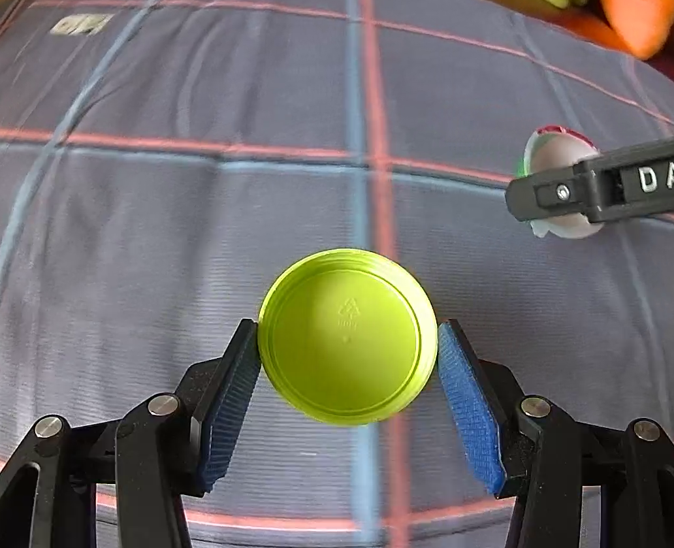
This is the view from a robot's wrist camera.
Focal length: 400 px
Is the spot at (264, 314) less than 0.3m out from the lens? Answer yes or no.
yes

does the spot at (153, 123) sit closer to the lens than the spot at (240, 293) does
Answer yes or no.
no

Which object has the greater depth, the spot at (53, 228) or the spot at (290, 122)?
the spot at (290, 122)

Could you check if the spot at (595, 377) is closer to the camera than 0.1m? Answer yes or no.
no

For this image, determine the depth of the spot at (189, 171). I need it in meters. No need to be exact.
about 0.17m

